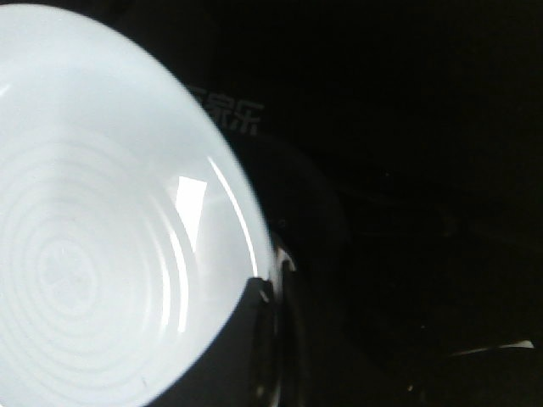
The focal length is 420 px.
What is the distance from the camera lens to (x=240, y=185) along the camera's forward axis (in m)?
0.130

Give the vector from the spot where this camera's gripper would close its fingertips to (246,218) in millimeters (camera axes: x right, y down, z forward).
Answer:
(-10, -24, 12)

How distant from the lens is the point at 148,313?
0.135m

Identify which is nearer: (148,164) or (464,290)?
(148,164)

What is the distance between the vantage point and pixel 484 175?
0.527 feet

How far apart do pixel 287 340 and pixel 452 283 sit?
0.097 m

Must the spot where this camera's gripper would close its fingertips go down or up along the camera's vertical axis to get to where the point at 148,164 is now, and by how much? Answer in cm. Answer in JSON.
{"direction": "up", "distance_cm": 4.1}

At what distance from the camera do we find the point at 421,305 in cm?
16.3

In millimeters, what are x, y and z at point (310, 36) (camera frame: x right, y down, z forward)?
(18, -69, 184)

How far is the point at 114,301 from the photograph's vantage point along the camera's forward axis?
0.449 feet

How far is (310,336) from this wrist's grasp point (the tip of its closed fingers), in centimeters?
3.6

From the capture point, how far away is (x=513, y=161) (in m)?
0.158

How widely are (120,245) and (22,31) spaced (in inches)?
2.85

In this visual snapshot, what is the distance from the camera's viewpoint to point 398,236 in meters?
0.168

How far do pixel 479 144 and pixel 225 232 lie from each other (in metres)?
0.105

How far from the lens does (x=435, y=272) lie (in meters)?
0.163

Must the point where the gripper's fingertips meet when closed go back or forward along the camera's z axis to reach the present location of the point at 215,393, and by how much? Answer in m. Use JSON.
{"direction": "back", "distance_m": 0.053}

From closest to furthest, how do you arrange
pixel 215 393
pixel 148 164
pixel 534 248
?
pixel 215 393, pixel 148 164, pixel 534 248

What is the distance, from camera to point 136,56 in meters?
0.126

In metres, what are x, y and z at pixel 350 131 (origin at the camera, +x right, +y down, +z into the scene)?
(0.035, -0.026, 0.177)

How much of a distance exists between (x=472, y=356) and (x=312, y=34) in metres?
0.145

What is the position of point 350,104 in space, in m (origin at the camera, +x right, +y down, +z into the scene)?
(0.035, -0.038, 0.177)

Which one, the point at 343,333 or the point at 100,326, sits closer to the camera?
the point at 100,326

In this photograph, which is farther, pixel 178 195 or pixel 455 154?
pixel 455 154

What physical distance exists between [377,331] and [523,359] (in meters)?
0.051

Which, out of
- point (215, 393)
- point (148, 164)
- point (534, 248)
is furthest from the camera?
point (534, 248)

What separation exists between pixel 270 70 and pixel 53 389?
0.152 meters
